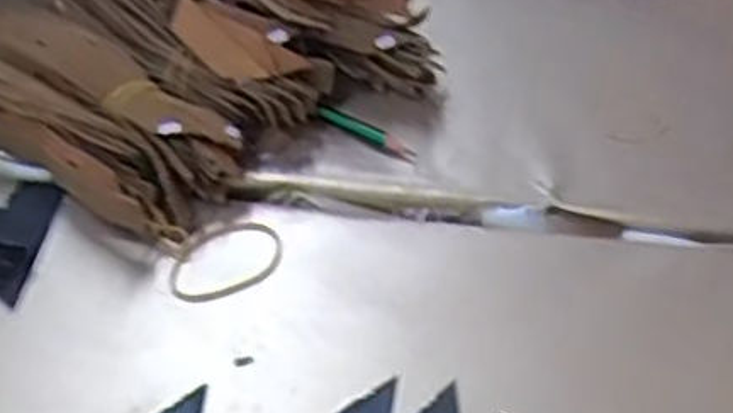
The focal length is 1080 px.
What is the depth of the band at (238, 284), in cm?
47.4
